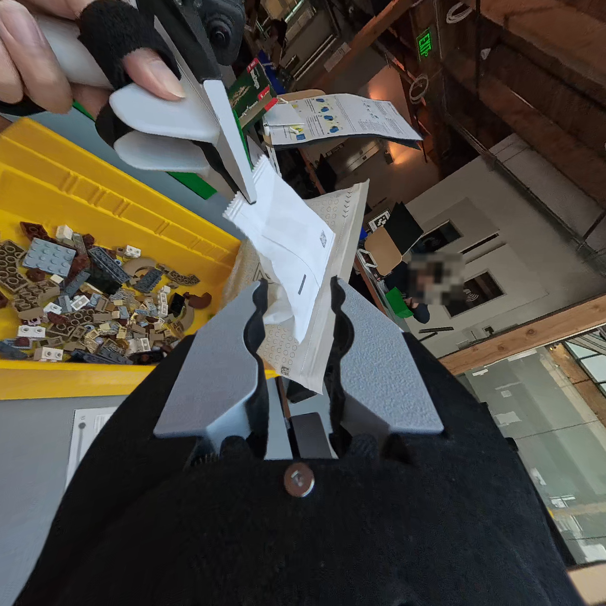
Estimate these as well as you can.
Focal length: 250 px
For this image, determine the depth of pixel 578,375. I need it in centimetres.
306.0 centimetres
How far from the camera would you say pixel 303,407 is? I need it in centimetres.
48.9 centimetres
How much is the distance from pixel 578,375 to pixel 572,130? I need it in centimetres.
305.8 centimetres
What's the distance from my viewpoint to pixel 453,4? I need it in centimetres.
379.4 centimetres
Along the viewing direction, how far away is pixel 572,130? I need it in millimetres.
3215 millimetres
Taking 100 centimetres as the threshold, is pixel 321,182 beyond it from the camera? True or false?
true
